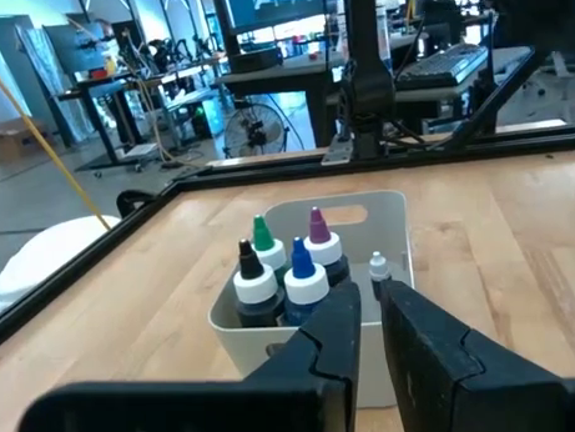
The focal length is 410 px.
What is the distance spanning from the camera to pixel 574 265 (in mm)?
351

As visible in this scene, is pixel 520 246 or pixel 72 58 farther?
pixel 72 58

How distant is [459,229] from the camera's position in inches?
17.95

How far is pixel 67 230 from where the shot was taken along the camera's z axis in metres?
1.371

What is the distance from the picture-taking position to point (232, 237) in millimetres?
570

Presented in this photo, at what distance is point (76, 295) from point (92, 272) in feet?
0.175

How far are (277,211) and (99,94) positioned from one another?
405.0 cm

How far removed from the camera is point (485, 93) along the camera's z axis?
2.222ft

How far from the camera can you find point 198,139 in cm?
466.9

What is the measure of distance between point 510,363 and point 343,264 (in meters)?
0.242

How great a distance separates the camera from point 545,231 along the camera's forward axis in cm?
41.0

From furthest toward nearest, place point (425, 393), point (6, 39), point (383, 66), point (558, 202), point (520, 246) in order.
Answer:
point (6, 39) > point (383, 66) > point (558, 202) > point (520, 246) > point (425, 393)

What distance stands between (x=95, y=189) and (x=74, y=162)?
44.38 inches

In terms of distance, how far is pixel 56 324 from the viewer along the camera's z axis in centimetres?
46.7

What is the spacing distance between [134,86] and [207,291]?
3.974 m

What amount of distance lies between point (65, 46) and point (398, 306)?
184.73 inches

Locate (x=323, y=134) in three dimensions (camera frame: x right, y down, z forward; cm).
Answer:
(10.5, -22.8, 113.1)

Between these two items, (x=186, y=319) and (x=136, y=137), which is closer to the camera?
(x=186, y=319)

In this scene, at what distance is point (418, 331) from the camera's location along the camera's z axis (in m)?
0.073

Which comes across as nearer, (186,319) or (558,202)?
(186,319)

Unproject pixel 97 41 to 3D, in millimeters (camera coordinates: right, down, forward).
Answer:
(-1735, -1607, 3924)

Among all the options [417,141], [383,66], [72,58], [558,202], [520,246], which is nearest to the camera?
[520,246]

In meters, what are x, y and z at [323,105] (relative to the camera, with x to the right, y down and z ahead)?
(0.102, -0.300, 1.101)
